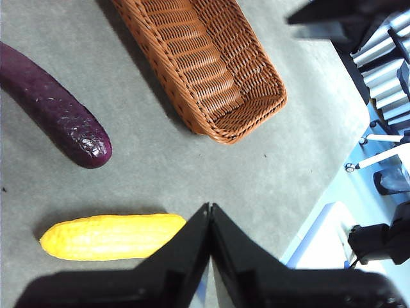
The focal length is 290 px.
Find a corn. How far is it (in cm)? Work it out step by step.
Position in the image: (112, 236)
Endpoints: (112, 215), (113, 260)
Span in pixels = sqrt((113 - 112)**2 + (260 - 215)**2) = 45 px
Physical span ~ 3.8 cm
Depth = focal length * physical span / span in pixels = 290 * 3.8 / 45 = 24.5 cm
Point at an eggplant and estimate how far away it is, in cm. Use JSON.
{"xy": [54, 106], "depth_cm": 25.5}
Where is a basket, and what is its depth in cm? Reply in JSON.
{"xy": [199, 61], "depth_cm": 42.9}
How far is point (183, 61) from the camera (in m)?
0.41
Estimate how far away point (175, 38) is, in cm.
41.4
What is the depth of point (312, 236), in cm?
48.8
